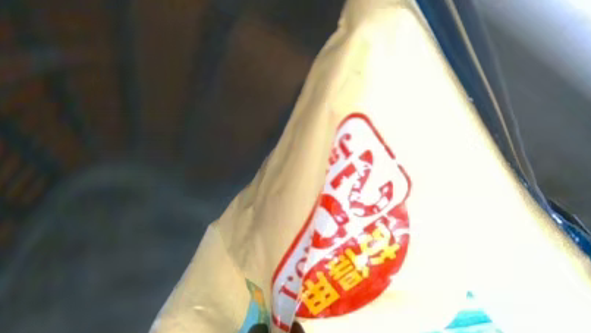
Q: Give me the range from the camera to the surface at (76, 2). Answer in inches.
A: 13.5
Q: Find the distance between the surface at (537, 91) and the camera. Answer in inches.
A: 17.1
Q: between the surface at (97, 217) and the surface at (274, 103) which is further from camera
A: surface at (274, 103)
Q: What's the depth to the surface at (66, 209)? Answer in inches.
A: 11.9
